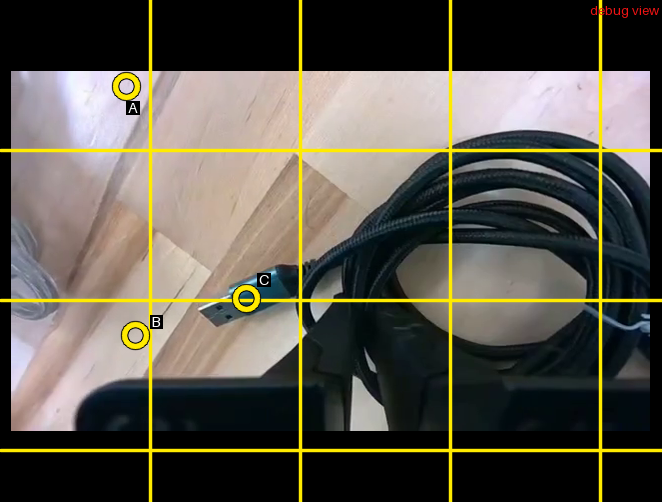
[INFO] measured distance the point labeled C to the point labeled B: 5 centimeters
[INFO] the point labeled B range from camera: 12 centimeters
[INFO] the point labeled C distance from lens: 11 centimeters
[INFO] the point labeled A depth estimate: 10 centimeters
